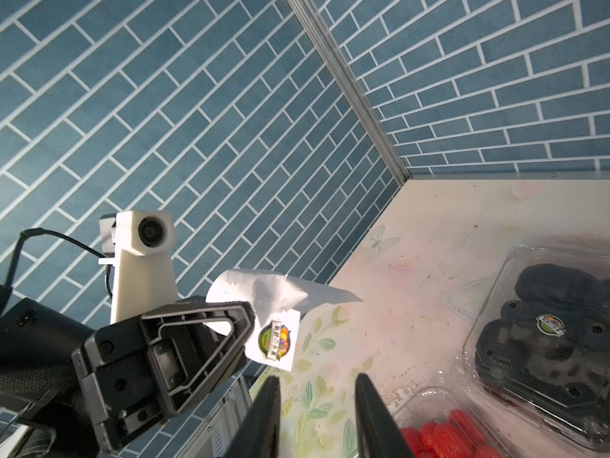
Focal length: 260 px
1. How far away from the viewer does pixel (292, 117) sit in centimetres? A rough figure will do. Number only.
66
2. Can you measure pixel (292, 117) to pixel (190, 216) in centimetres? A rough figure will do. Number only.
33
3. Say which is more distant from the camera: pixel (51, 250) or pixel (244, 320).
pixel (51, 250)
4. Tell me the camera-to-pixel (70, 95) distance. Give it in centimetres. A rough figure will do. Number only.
47
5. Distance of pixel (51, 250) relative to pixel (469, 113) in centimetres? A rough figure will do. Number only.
86
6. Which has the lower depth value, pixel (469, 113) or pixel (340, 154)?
pixel (469, 113)
